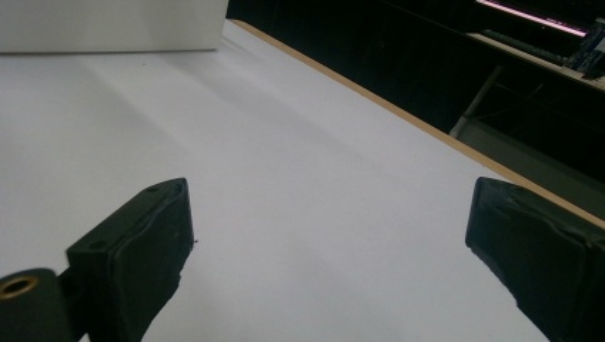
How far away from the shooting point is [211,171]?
244 millimetres

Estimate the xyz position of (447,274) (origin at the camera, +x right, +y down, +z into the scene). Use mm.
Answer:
(108, 77, 229)

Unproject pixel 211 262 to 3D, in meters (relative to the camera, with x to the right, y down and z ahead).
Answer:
(-0.052, 0.054, 0.181)

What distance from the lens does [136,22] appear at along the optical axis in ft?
1.133

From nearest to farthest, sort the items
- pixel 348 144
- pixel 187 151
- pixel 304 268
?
pixel 304 268, pixel 187 151, pixel 348 144

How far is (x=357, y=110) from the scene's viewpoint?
43.2 cm

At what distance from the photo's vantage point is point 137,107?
28.2 cm

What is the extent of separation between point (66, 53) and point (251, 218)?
282mm

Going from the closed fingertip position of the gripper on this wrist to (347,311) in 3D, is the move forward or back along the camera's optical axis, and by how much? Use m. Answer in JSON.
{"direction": "forward", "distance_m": 0.069}

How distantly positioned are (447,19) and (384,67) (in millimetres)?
593

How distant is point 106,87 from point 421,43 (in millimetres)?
1730

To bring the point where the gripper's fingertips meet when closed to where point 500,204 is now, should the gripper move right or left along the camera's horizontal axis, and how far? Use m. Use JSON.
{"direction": "right", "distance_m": 0.044}

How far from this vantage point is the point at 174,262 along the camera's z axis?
8.1 cm

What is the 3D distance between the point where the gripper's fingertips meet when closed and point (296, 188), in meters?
0.146

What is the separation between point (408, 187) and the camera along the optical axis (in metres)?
0.311

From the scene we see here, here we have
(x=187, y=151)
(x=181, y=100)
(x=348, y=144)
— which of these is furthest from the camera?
(x=348, y=144)

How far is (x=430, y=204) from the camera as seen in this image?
0.297m

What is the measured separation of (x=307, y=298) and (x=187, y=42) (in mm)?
369

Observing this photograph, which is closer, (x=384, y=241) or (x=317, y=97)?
(x=384, y=241)

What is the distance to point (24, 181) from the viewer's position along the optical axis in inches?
7.32

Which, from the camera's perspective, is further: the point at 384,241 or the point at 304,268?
the point at 384,241

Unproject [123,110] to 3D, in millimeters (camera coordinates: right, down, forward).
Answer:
(-157, -53, 273)

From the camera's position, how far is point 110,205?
191mm

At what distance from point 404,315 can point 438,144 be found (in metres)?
0.289

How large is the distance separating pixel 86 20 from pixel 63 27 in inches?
0.85

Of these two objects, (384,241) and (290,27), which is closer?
(384,241)

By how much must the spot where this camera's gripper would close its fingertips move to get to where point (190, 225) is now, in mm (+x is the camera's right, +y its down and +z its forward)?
(-42, 10, -20)
